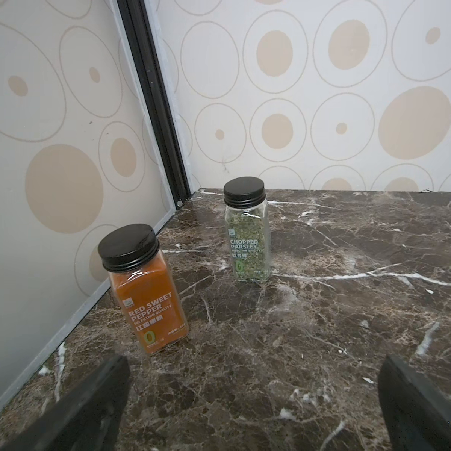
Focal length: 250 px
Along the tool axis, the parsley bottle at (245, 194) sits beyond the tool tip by 6.6 inches.
